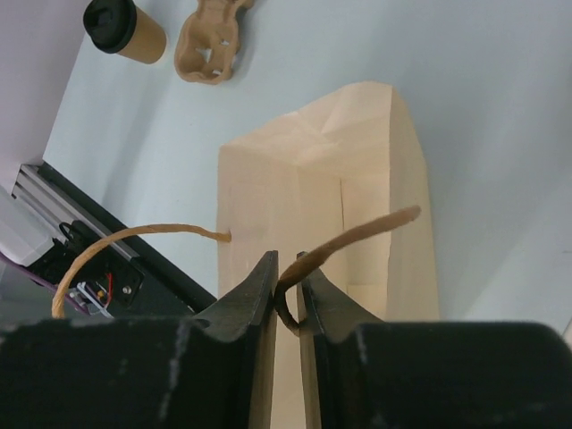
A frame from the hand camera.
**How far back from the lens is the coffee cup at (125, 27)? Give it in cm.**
Roughly 49.5 cm.

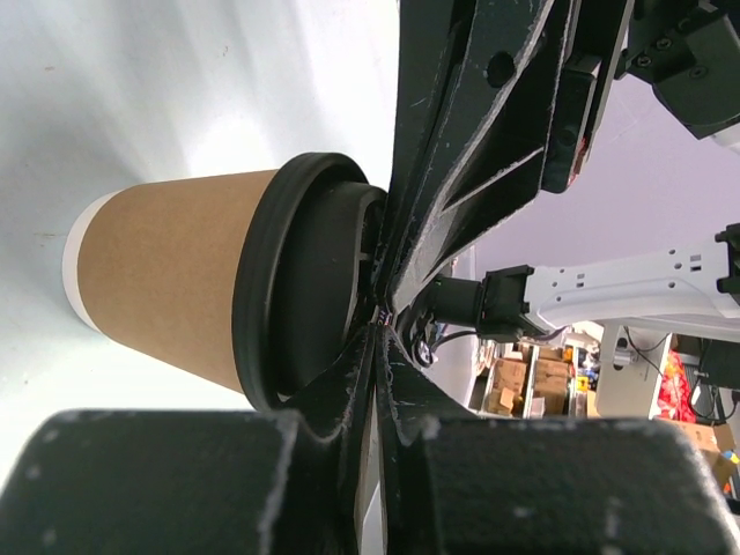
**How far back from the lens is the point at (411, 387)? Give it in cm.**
Roughly 9.1 cm.

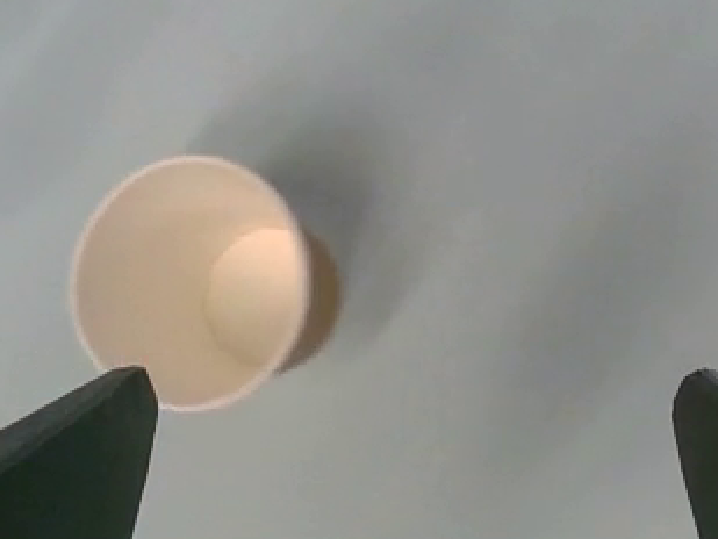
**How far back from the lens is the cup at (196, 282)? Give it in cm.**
Roughly 38.8 cm.

